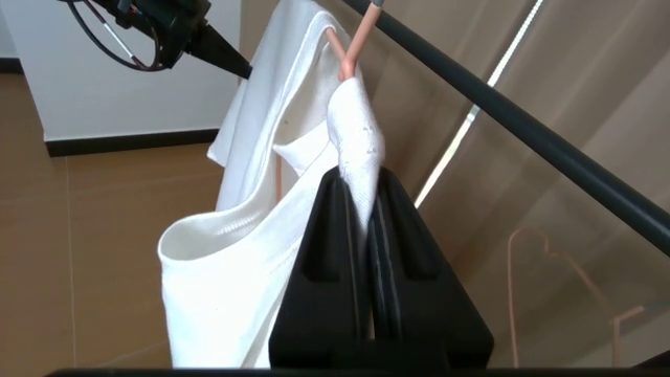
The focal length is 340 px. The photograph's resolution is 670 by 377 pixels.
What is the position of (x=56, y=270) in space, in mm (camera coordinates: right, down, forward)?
(-1054, 299, 1240)

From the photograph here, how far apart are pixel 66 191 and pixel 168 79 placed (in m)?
0.688

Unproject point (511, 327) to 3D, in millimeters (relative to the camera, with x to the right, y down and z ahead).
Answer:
(341, 267, 657)

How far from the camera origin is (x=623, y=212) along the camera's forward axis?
33.0 centimetres

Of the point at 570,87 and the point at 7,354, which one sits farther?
the point at 7,354

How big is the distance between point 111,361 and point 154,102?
3.899ft

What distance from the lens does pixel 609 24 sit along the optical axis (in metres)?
0.457

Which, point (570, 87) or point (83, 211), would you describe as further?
point (83, 211)

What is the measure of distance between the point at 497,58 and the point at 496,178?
0.708 ft

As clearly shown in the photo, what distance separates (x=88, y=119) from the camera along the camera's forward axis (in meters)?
1.566

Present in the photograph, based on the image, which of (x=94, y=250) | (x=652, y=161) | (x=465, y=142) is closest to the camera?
(x=652, y=161)

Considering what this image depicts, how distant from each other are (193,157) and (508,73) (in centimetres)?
173.8

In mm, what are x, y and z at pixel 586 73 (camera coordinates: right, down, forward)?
(365, -171, 489)

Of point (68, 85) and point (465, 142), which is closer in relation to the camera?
point (465, 142)

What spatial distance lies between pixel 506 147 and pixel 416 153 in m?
0.225

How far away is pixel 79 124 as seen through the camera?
155.5 centimetres

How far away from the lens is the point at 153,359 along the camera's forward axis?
112.2 centimetres

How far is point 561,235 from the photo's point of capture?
0.541m

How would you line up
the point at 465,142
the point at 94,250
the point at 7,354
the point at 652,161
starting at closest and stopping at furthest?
the point at 652,161 → the point at 465,142 → the point at 7,354 → the point at 94,250

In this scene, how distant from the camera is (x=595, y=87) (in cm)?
48.2

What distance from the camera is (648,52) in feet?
1.399

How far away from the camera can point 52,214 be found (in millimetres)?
1396

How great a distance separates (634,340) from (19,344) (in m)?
1.572
